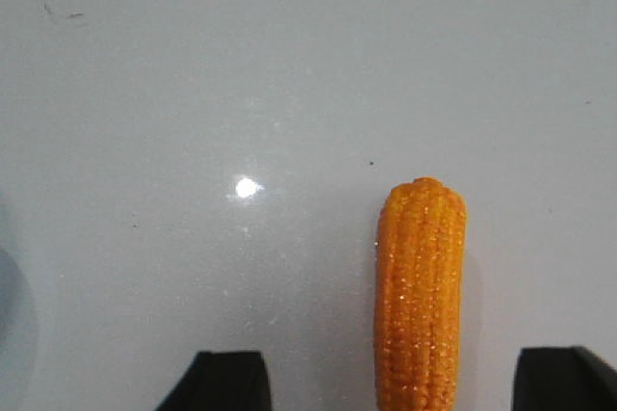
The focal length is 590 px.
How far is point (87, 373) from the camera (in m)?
0.300
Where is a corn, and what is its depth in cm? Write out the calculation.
Location: (422, 219)
Edge pixels: (375, 316), (458, 320)
Span in the image = sqrt((458 - 375)^2 + (320 - 316)^2) = 83 px
Physical span ≈ 3.9 cm
Distance from the camera = focal length * physical span / span in the image = 590 * 3.9 / 83 = 27.7 cm
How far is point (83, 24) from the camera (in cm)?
40.3
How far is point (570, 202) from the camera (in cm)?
34.2
